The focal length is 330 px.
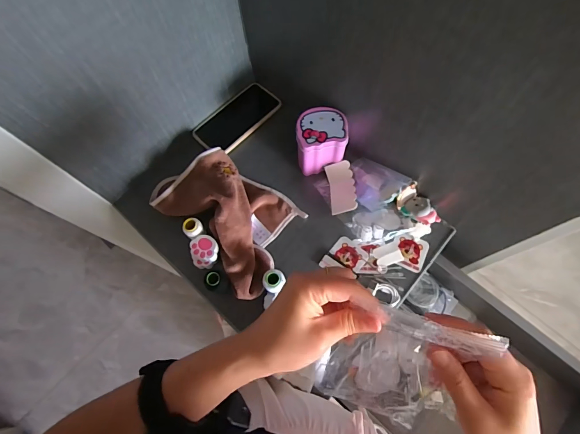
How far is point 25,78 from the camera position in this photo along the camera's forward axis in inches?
13.65

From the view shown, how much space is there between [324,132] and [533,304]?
3.580ft

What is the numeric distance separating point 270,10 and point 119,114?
0.258 metres

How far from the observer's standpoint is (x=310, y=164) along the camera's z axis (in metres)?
0.534

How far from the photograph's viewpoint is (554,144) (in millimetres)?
305

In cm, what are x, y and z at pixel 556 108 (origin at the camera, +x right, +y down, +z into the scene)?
(23.8, -9.7, 27.9)

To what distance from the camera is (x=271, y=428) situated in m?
0.354

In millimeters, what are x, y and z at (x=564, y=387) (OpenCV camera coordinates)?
(467, 290, 541)

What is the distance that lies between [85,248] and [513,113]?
133.5 cm

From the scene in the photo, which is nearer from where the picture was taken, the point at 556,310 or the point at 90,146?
the point at 90,146

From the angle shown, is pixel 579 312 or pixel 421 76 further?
pixel 579 312

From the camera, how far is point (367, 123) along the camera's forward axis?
1.631 feet

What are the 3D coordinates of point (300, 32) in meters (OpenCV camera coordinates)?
(0.016, -0.260, 0.452)

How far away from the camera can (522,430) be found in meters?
0.225

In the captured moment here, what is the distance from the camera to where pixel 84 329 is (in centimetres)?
112.3

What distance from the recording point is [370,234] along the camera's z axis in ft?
1.634

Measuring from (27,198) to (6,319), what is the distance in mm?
933

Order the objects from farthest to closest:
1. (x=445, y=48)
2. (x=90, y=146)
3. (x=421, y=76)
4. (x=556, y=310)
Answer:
(x=556, y=310) → (x=90, y=146) → (x=421, y=76) → (x=445, y=48)

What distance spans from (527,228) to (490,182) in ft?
0.266

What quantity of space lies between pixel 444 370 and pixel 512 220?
0.278 meters

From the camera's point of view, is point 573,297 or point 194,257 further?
point 573,297

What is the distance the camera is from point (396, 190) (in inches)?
20.15

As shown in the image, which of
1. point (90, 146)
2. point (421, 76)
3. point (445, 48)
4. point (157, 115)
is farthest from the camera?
point (157, 115)
